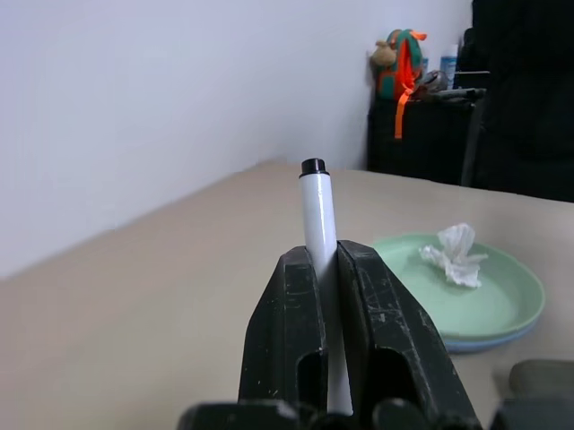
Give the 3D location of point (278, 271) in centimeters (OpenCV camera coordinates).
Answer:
(-0.2, 1.2, 7.9)

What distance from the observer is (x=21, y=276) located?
1.514 ft

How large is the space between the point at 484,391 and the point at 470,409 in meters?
0.27

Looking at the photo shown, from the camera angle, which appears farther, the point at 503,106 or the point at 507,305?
the point at 503,106

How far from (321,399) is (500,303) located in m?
0.36

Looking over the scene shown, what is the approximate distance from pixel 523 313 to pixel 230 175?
0.61 m

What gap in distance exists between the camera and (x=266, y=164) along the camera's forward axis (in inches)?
31.78

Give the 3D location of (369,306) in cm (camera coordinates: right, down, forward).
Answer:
(1.6, 1.7, 6.7)

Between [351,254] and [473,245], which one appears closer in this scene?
[351,254]

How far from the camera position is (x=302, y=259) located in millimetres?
83

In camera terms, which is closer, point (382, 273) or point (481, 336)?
point (382, 273)

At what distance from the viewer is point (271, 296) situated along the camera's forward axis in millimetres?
72

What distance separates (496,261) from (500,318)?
0.08m

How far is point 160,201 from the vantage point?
68.8 centimetres

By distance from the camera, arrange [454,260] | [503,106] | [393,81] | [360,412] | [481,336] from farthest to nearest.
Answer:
[393,81], [503,106], [454,260], [481,336], [360,412]

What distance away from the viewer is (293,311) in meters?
0.07

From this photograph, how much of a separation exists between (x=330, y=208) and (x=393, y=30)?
53.81 inches

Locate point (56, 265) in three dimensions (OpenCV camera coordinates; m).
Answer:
(-0.318, 0.068, 0.481)

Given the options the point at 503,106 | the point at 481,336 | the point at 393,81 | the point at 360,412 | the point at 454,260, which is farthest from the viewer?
the point at 393,81

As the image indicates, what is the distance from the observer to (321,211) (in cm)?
9.6

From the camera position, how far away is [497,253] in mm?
391

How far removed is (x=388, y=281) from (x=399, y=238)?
38.2 cm

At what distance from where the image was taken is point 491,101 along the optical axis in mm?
870
